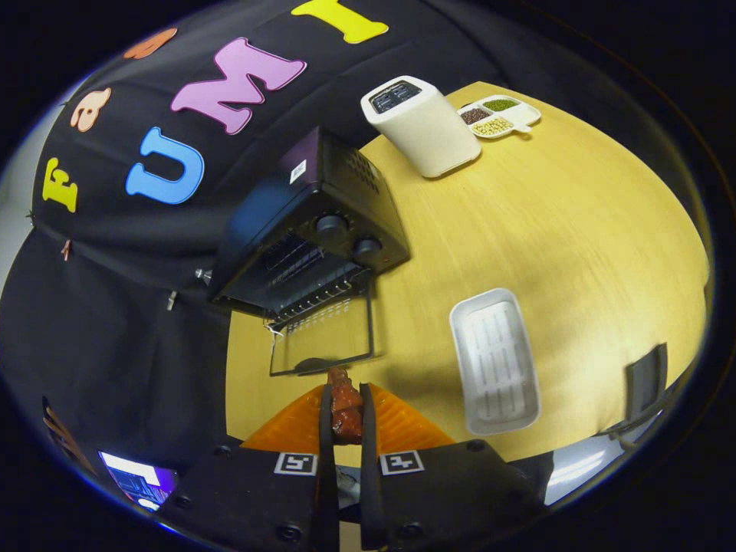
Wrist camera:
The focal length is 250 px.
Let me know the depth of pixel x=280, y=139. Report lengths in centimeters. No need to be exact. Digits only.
63

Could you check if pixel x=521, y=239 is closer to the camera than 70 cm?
Yep

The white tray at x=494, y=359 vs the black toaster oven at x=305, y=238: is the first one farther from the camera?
Nope

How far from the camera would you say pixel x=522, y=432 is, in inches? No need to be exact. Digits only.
7

